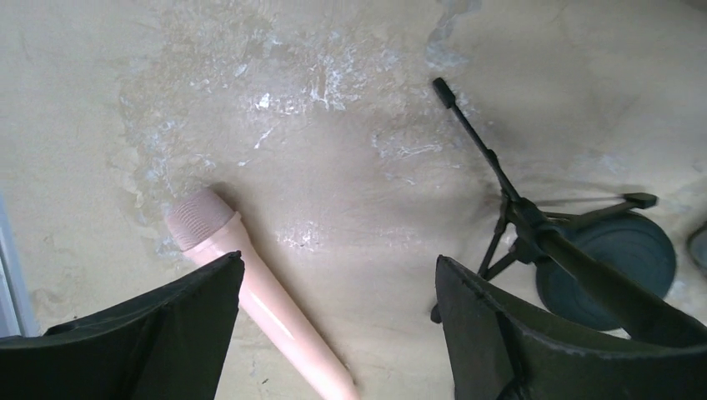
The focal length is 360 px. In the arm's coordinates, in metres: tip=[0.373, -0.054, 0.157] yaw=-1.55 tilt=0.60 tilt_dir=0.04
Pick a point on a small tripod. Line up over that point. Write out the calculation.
Small tripod: pixel (656, 324)
Where the gripper would land: (349, 190)
Offset right in the image: about 0.119 m
Offset up in the image: about -0.015 m
Image right, in the arm's axes = (cos(yaw), sin(yaw)) = (cos(-1.55), sin(-1.55)) = (0.021, -1.000)
Image up, in the arm's axes = (-sin(yaw), cos(yaw)) = (1.000, 0.021)
Move = offset right * image right + offset up * image up = 0.119 * (0.021, -1.000) + (-0.015) * (1.000, 0.021) = (-0.013, -0.119) m
New position = tip + move = (0.373, -0.054) + (-0.013, -0.119) = (0.360, -0.173) m
Length of the move = sqrt((-0.013)^2 + (-0.119)^2) = 0.120 m
Lined up already (within 0.02 m)? 0.120 >= 0.02, so no
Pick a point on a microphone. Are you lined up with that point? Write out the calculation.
Microphone: pixel (204, 225)
Where the gripper would land: (349, 190)
Offset right in the image: about -0.103 m
Offset up in the image: about -0.019 m
Image right, in the arm's axes = (cos(yaw), sin(yaw)) = (cos(-1.55), sin(-1.55)) = (0.021, -1.000)
Image up, in the arm's axes = (-sin(yaw), cos(yaw)) = (1.000, 0.021)
Move = offset right * image right + offset up * image up = -0.103 * (0.021, -1.000) + (-0.019) * (1.000, 0.021) = (-0.021, 0.103) m
New position = tip + move = (0.373, -0.054) + (-0.021, 0.103) = (0.352, 0.049) m
Length of the move = sqrt((-0.021)^2 + 0.103^2) = 0.105 m
Lined up (within 0.02 m)? 0.105 >= 0.02, so no
